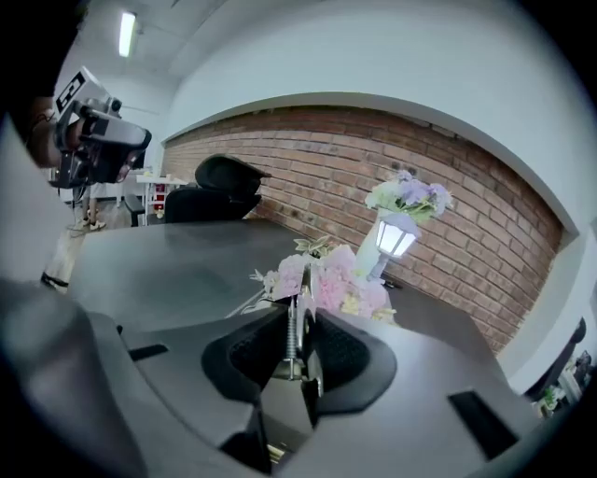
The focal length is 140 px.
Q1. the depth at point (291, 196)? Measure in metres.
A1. 0.738 m

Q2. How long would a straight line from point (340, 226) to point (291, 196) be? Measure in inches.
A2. 12.0 in

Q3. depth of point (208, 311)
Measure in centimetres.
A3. 18.8 cm

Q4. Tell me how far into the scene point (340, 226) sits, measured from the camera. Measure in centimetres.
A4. 63.5 cm

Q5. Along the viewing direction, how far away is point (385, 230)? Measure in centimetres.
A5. 22.2 cm

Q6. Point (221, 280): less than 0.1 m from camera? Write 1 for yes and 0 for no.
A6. 0

